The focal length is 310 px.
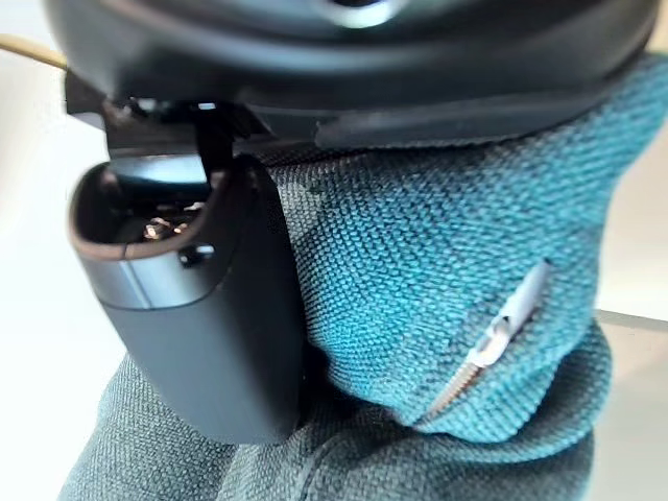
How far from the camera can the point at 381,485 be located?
63 mm

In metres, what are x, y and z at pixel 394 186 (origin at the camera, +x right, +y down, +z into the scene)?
(0.011, -0.014, 0.063)

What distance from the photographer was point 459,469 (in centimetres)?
6.5

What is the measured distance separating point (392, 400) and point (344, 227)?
0.039 metres

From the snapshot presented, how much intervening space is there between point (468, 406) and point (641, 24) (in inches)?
2.67

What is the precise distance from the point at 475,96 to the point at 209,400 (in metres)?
0.075

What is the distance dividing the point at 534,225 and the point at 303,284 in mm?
47

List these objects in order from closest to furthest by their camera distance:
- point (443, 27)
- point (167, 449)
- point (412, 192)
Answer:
point (443, 27)
point (412, 192)
point (167, 449)

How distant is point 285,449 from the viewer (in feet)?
0.241

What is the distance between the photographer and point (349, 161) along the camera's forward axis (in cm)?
6.5

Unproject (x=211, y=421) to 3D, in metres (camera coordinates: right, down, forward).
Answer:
(-0.028, 0.036, 0.069)

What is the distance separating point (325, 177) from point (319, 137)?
0.041 ft

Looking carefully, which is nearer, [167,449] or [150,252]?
[150,252]

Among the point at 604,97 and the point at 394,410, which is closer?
the point at 604,97

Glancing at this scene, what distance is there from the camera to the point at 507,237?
5.7cm

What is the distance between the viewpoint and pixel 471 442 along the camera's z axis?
0.066 meters

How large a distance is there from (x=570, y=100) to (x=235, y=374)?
0.246ft

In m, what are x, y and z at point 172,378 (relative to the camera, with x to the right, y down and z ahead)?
(-0.033, 0.024, 0.063)

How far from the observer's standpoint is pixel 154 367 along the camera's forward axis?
0.202 ft

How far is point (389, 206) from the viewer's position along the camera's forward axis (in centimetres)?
6.3

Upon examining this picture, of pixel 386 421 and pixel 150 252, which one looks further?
pixel 386 421

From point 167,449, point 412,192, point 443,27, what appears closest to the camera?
point 443,27

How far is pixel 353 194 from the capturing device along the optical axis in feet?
0.213
